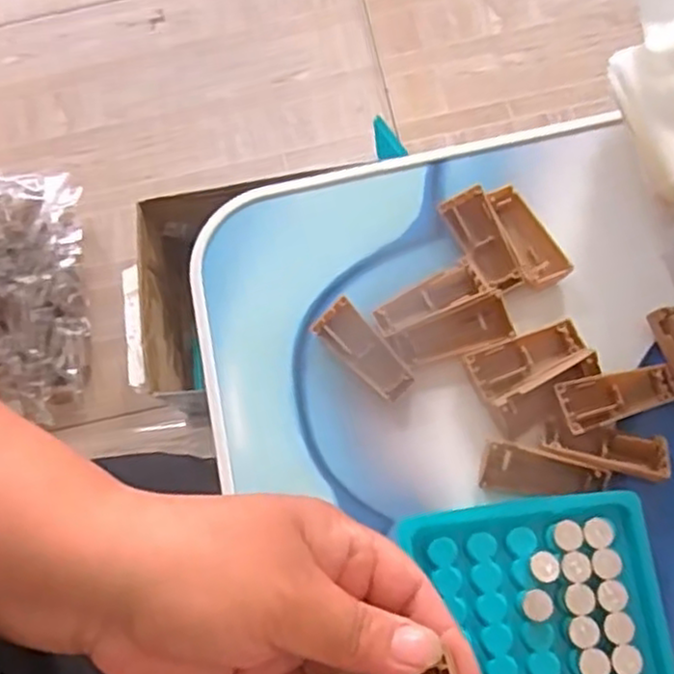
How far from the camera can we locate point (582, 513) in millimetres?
278

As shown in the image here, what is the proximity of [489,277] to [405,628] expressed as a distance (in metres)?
0.154

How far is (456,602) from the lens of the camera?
276 mm

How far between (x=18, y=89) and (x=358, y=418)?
2.975ft

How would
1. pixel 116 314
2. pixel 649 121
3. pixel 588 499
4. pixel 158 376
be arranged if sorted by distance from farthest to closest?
pixel 116 314, pixel 158 376, pixel 649 121, pixel 588 499

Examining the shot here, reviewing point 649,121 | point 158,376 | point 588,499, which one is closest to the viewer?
point 588,499

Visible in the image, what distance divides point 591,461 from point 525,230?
0.108 m

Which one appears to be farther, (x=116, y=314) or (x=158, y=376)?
(x=116, y=314)

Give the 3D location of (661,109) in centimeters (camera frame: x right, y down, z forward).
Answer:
(14.1, -9.9, 30.6)

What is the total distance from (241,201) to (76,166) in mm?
707

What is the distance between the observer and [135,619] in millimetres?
217

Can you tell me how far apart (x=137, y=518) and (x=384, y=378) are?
0.402 feet

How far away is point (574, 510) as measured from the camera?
278 mm

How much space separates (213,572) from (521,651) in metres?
0.129

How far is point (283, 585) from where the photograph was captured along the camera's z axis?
0.727 ft

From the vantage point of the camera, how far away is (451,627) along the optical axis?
0.824 feet

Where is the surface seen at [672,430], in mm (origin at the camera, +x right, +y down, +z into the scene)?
(140, 39, 291)

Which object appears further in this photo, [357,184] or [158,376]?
[158,376]

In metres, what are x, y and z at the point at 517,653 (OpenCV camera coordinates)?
(0.069, 0.121, 0.269)

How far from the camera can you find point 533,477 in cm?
29.9

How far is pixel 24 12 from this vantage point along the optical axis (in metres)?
1.041

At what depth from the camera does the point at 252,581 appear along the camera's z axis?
219 mm

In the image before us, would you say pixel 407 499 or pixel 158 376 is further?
pixel 158 376
